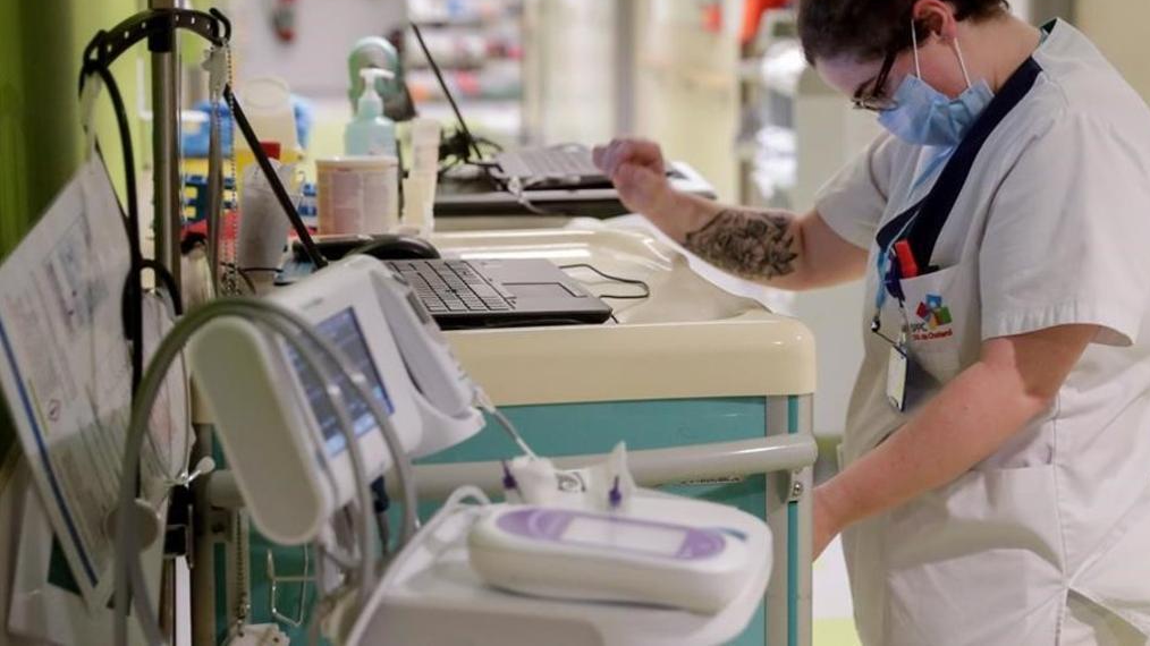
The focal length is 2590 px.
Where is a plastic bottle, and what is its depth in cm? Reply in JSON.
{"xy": [263, 221], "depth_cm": 268.8}
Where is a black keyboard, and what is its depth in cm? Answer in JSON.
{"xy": [450, 287], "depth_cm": 258.2}
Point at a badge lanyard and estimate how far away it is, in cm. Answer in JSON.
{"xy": [894, 262], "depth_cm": 268.6}
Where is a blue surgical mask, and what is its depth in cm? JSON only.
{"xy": [933, 107], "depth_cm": 267.4}
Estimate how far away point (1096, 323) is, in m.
2.512
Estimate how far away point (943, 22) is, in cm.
265.8
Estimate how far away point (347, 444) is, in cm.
186.4
